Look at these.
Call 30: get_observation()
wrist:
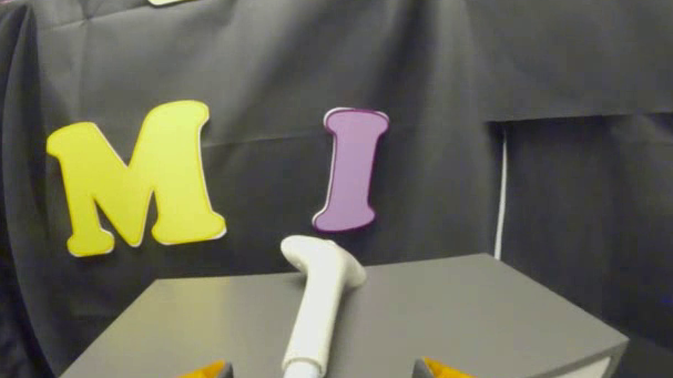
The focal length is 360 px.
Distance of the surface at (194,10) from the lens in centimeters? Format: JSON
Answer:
{"answer_cm": 63.3}
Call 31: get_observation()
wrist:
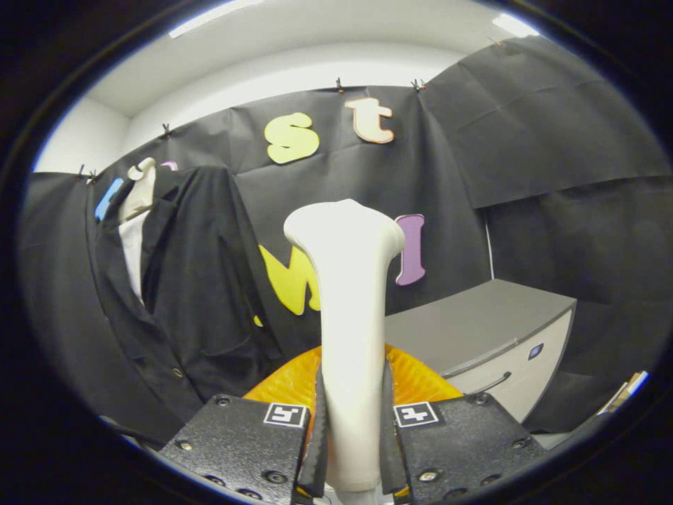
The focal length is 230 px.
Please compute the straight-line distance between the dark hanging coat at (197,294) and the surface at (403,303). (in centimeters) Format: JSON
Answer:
{"answer_cm": 74.7}
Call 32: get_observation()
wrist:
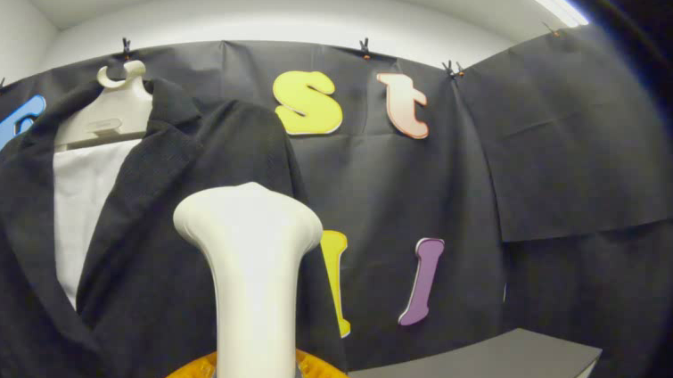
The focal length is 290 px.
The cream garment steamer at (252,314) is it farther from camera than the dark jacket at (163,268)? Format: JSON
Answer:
{"answer": false}
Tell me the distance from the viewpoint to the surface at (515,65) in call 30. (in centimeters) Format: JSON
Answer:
{"answer_cm": 62.0}
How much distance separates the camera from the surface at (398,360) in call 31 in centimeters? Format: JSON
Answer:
{"answer_cm": 10.9}
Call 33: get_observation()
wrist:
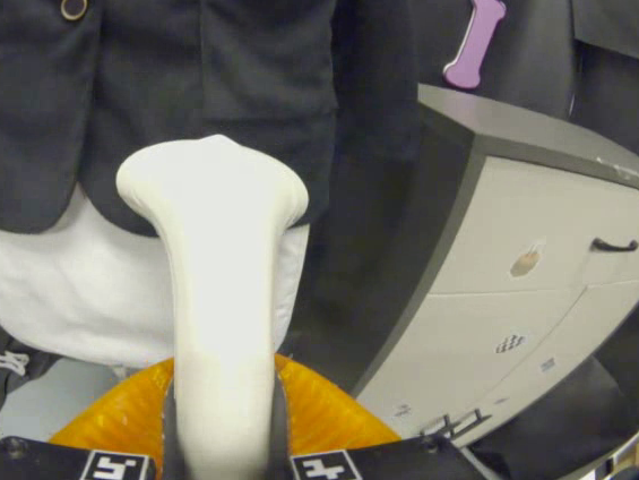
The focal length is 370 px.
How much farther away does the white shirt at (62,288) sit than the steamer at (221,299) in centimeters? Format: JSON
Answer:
{"answer_cm": 13.1}
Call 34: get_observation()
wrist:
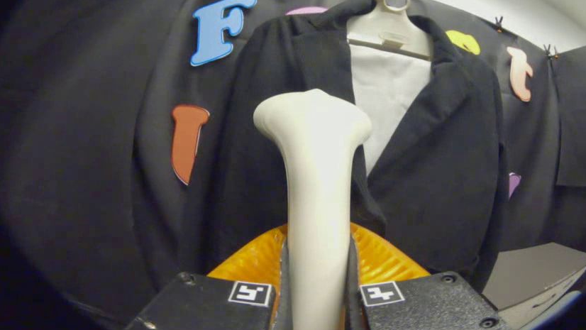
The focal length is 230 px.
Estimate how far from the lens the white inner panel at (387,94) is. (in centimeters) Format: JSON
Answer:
{"answer_cm": 24.3}
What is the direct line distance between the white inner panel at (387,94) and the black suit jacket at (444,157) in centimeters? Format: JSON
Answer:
{"answer_cm": 11.2}
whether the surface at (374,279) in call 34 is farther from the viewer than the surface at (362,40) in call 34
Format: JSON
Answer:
{"answer": false}
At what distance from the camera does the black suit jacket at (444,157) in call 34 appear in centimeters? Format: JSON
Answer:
{"answer_cm": 22.2}
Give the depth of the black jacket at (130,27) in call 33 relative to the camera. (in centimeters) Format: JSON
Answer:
{"answer_cm": 18.2}
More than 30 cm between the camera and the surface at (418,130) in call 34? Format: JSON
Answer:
{"answer": false}
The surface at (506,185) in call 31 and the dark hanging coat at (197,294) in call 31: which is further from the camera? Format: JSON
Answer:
{"answer": "surface at (506,185) in call 31"}
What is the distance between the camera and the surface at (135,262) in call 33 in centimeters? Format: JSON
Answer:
{"answer_cm": 26.1}
